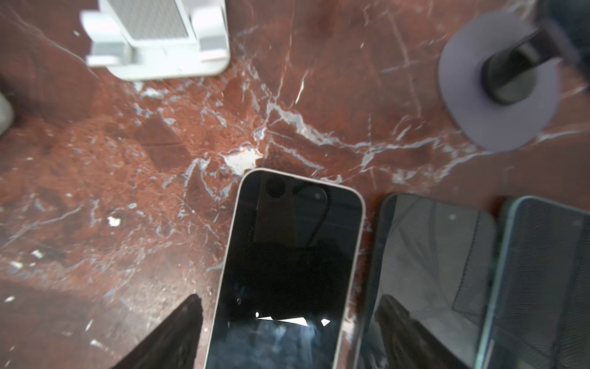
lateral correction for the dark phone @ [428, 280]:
Right
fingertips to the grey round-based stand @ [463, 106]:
Right by 11.1 cm, up by 7.1 cm, forward by 7.9 cm
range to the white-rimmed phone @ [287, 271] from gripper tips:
2.2 cm
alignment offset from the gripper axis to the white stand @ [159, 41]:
Left by 6.8 cm, up by 10.2 cm
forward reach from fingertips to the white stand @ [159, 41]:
6.4 cm
